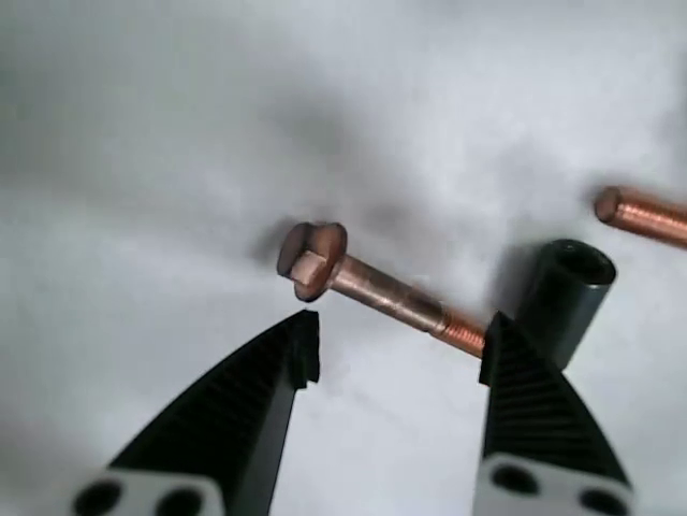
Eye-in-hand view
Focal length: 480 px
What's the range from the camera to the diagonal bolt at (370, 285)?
12.5 centimetres.
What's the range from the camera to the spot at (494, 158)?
11.3 centimetres.
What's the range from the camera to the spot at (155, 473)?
7.9 centimetres.
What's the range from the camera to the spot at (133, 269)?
13.5 centimetres.
